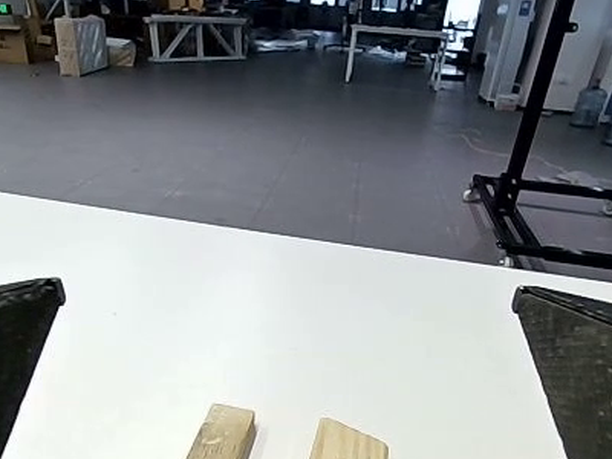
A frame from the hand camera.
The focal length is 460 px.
Depth to pixel column 124, row 319, please. Tell me briefly.
Around 327 mm.
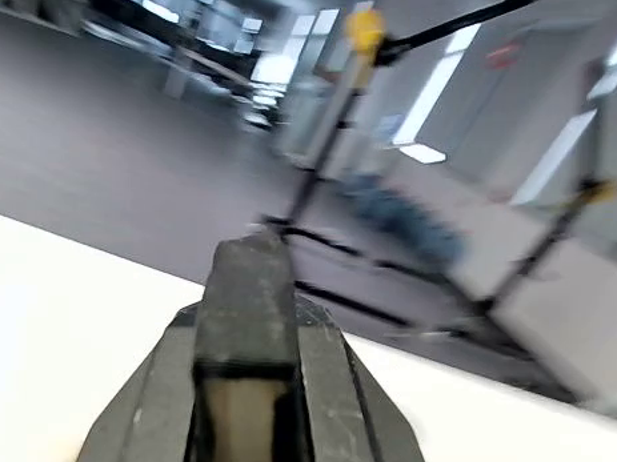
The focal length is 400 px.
Depth to pixel column 225, row 426, please. Tell me briefly.
Around 58 mm.
